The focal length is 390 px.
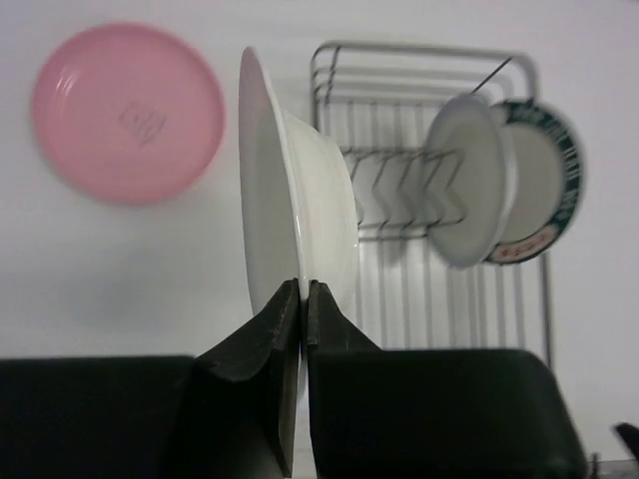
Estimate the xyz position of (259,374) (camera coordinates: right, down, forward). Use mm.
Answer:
(-10, 21, 61)

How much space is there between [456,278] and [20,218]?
519 mm

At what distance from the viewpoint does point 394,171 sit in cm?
50.4

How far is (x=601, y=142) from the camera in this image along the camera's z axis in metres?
0.571

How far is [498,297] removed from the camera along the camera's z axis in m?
0.529

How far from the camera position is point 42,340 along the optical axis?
41.9cm

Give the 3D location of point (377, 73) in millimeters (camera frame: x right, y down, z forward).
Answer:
(71, -216, 504)

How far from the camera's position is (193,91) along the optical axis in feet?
1.493

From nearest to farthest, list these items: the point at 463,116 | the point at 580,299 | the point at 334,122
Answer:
1. the point at 463,116
2. the point at 334,122
3. the point at 580,299

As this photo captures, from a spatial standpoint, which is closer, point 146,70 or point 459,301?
point 146,70

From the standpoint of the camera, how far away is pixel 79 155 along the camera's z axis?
1.414 ft

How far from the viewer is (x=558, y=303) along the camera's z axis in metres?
0.547

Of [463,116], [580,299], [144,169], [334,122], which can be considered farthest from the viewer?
[580,299]

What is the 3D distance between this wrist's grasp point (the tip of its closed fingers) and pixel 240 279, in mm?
328

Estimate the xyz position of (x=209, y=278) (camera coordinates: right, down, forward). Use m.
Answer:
(-0.133, 0.045, 0.454)

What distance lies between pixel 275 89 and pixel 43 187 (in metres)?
0.283

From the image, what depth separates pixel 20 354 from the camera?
16.33 inches

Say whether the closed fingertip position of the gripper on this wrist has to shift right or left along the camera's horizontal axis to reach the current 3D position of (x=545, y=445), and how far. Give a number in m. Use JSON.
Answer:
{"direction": "right", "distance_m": 0.023}

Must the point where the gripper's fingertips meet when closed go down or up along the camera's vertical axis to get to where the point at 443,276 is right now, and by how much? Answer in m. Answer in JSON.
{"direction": "down", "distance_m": 0.030}

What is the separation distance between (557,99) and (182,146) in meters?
0.521

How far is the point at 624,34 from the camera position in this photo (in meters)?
0.586

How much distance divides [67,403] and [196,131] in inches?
18.33

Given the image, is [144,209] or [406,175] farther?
[406,175]

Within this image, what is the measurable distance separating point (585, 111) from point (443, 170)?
284 millimetres

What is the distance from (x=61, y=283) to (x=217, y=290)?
167mm

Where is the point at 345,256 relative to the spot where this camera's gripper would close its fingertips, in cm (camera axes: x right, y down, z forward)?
(1.6, -1.1, 1.8)
